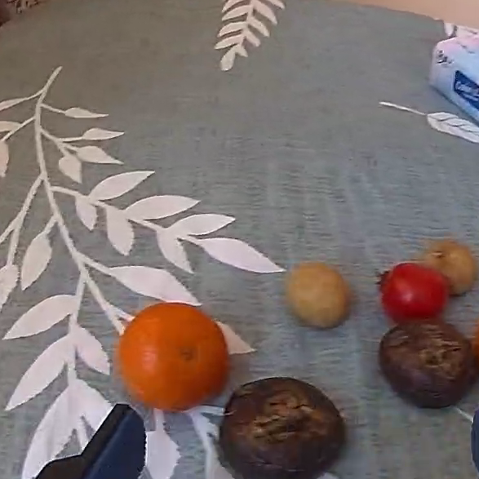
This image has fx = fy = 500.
### Determine the physical width of the big orange near (174, 356). Tell me briefly.
That'd be about 3.9 cm.

### From where this photo was taken, how far away is the red fruit near (414, 292)? Tell me briefly.
About 21.0 cm from the camera.

### how far the dark brown wrinkled round fruit near (281, 431) from the big orange near (174, 356)
Tell me briefly.
About 4.3 cm apart.

